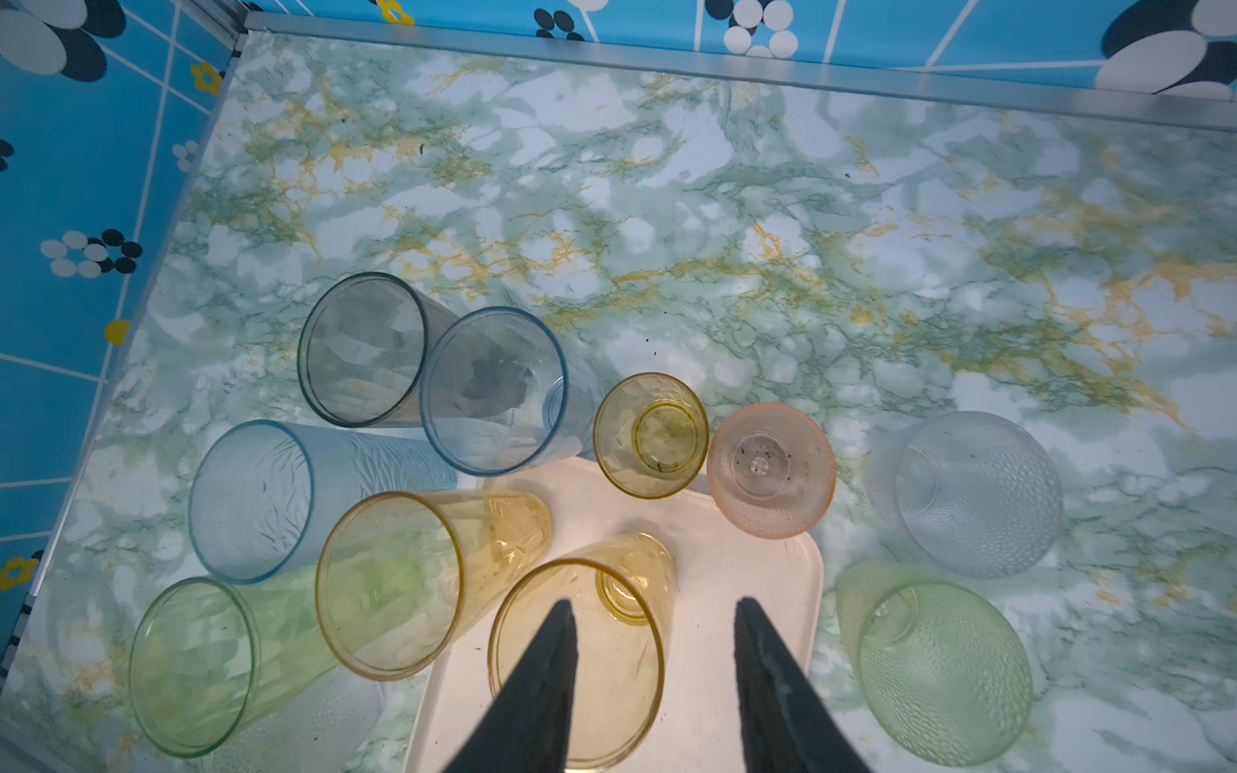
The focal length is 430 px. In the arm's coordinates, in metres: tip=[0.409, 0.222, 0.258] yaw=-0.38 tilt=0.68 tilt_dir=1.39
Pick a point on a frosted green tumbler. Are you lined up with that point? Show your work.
Frosted green tumbler: at (934, 648)
Going straight down, the gripper lands at: (698, 512)
Error right in the image ≈ 0.117 m
Error up in the image ≈ -0.050 m
Image right, in the arm's axes = (cos(yaw), sin(yaw)) = (cos(-0.38), sin(-0.38)) = (0.929, -0.371)
Image up, in the arm's axes = (-sin(yaw), cos(yaw)) = (0.371, 0.929)
Move = error right · image right + error up · image up = 0.117 · (0.929, -0.371) + (-0.050) · (0.371, 0.929) = (0.090, -0.090) m
Target = tip + move = (0.409, 0.222) + (0.090, -0.090) = (0.499, 0.132) m
Length of the move = √(0.090² + (-0.090)²) = 0.127 m
Lined up (within 0.02 m)? 0.127 ≥ 0.02, so no
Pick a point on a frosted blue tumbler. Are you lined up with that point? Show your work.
Frosted blue tumbler: at (281, 478)
Going straight down, the gripper lands at: (698, 512)
Error right in the image ≈ -0.279 m
Error up in the image ≈ 0.024 m
Image right, in the arm's axes = (cos(yaw), sin(yaw)) = (cos(-0.38), sin(-0.38)) = (0.929, -0.371)
Image up, in the arm's axes = (-sin(yaw), cos(yaw)) = (0.371, 0.929)
Move = error right · image right + error up · image up = -0.279 · (0.929, -0.371) + 0.024 · (0.371, 0.929) = (-0.250, 0.126) m
Target = tip + move = (0.409, 0.222) + (-0.250, 0.126) = (0.159, 0.348) m
Length of the move = √((-0.250)² + 0.126²) = 0.280 m
Lined up (within 0.02 m)? 0.280 ≥ 0.02, so no
